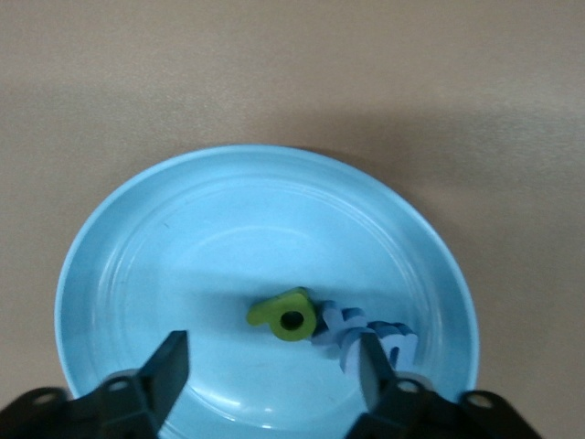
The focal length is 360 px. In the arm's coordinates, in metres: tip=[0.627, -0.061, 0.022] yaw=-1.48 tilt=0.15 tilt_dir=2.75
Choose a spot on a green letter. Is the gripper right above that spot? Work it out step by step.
Green letter: pixel (285, 317)
Where the gripper would land: (276, 342)
Gap right in the image ~ 0.004 m
Gap up in the image ~ 0.010 m
Image right, in the arm's axes = (cos(yaw), sin(yaw)) = (cos(-1.48), sin(-1.48)) = (0.091, -0.996)
Image up, in the arm's axes = (-sin(yaw), cos(yaw)) = (0.996, 0.091)
Move = gap right * image right + gap up * image up = 0.004 * (0.091, -0.996) + 0.010 * (0.996, 0.091) = (0.010, -0.003) m
Goal = tip + move = (0.627, -0.061) + (0.010, -0.003) = (0.637, -0.064) m
Length of the move = sqrt(0.010**2 + (-0.003)**2) = 0.010 m
Lined up (within 0.02 m)? 0.010 < 0.02, so yes
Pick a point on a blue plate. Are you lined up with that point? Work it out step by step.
Blue plate: pixel (228, 210)
Where the gripper would land: (276, 342)
Gap right in the image ~ -0.022 m
Gap up in the image ~ 0.065 m
Image right, in the arm's axes = (cos(yaw), sin(yaw)) = (cos(-1.48), sin(-1.48)) = (0.091, -0.996)
Image up, in the arm's axes = (-sin(yaw), cos(yaw)) = (0.996, 0.091)
Move = gap right * image right + gap up * image up = -0.022 * (0.091, -0.996) + 0.065 * (0.996, 0.091) = (0.063, 0.028) m
Goal = tip + move = (0.627, -0.061) + (0.063, 0.028) = (0.690, -0.033) m
Length of the move = sqrt(0.063**2 + 0.028**2) = 0.069 m
Lined up (within 0.02 m)? 0.069 >= 0.02, so no
